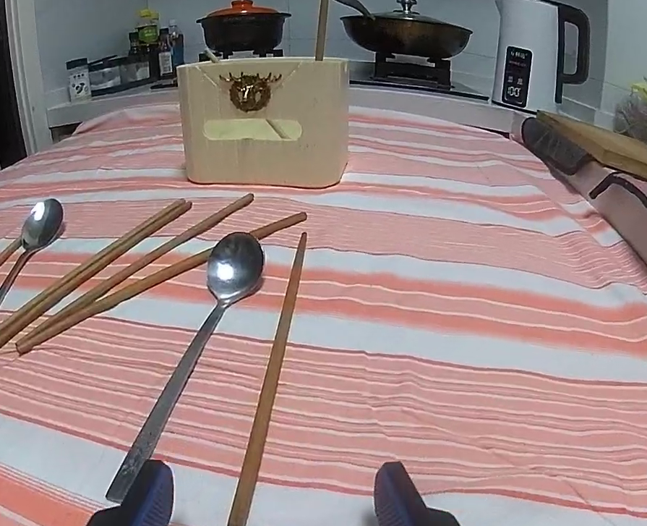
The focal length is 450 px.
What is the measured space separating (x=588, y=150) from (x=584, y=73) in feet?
1.340

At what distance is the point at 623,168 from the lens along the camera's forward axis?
39.2cm

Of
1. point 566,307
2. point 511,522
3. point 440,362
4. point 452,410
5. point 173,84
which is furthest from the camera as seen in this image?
point 173,84

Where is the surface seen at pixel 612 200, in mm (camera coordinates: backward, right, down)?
(-370, 284, -76)

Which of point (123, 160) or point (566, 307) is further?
point (123, 160)

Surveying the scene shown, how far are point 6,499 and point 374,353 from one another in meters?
0.177

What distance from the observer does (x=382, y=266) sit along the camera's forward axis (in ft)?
0.956

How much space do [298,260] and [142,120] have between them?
69.2cm

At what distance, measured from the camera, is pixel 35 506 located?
11.7 cm

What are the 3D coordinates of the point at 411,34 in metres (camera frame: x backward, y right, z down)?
(-0.910, 0.210, -0.528)

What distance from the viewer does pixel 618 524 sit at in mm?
121

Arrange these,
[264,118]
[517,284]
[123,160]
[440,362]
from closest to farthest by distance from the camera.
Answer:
1. [440,362]
2. [517,284]
3. [264,118]
4. [123,160]

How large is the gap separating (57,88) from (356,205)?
3.106 ft

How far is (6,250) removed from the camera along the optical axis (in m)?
0.302

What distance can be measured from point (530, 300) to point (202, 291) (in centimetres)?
20.4

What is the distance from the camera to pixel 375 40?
96.4cm

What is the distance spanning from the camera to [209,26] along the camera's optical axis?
102.3 cm

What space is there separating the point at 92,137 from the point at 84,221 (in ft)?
1.512

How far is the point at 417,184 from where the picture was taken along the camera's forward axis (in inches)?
17.66

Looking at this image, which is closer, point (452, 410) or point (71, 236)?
point (452, 410)

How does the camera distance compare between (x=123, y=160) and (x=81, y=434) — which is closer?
(x=81, y=434)

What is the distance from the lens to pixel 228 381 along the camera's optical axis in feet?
0.622

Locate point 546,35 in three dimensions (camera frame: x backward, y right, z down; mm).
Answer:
(-693, 429, -451)
